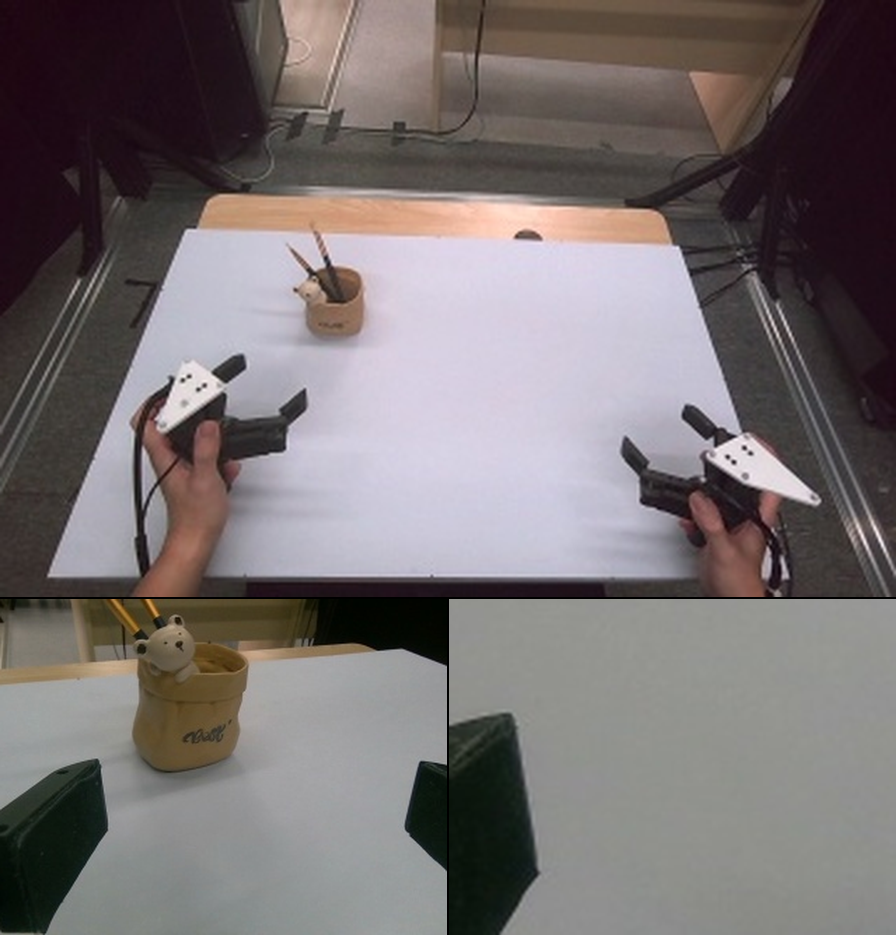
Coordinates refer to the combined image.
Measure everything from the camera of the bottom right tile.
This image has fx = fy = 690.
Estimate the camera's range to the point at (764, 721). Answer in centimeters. It's about 24.8 cm away.
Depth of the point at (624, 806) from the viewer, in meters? Maybe 0.220 m.
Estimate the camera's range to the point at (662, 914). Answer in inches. About 7.2 in.
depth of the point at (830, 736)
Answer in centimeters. I'd say 23.5 cm.
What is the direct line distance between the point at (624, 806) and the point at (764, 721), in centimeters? Best guess: 6.3 cm.
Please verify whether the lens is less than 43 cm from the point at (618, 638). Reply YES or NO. YES
